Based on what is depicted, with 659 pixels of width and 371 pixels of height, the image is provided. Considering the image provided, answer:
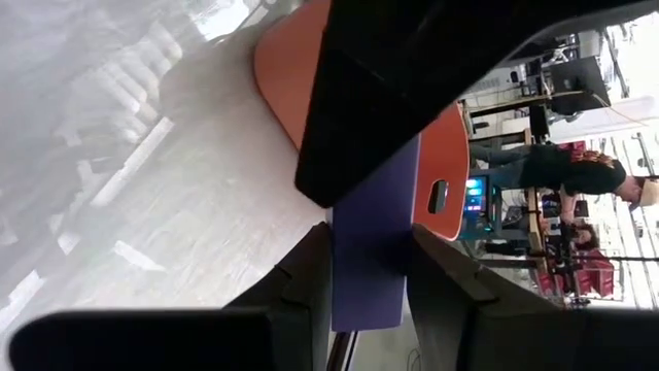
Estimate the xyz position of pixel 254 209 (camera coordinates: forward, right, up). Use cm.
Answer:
(29.0, -6.1, -2.0)

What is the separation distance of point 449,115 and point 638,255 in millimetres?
3823

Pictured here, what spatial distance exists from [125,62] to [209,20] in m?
0.088

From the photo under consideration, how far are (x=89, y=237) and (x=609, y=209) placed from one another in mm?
4213

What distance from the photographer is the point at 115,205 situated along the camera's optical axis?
200 mm

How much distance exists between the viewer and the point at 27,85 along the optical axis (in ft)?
0.565

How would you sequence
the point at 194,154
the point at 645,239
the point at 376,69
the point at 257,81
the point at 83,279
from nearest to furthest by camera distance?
the point at 376,69
the point at 83,279
the point at 194,154
the point at 257,81
the point at 645,239

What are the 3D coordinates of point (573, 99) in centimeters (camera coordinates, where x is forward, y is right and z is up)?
(309.1, 229.8, 80.6)

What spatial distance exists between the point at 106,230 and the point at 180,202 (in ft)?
0.164

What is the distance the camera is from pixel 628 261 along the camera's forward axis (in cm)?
306.0

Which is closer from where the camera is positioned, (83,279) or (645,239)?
(83,279)

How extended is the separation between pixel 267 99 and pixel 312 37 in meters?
0.076

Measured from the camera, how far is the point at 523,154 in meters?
2.959

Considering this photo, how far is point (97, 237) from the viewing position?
0.624 feet

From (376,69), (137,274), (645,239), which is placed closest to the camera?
(376,69)

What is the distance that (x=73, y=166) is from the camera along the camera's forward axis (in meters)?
0.185

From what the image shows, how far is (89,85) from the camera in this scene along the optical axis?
0.641 ft

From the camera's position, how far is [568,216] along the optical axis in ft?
9.796

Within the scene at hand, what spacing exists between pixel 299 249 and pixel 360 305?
3.1cm

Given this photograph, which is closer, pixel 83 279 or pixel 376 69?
pixel 376 69

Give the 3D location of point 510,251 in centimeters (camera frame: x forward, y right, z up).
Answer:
(323.4, 178.7, -63.4)

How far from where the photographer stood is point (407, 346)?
2352 mm

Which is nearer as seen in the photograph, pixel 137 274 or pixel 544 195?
pixel 137 274
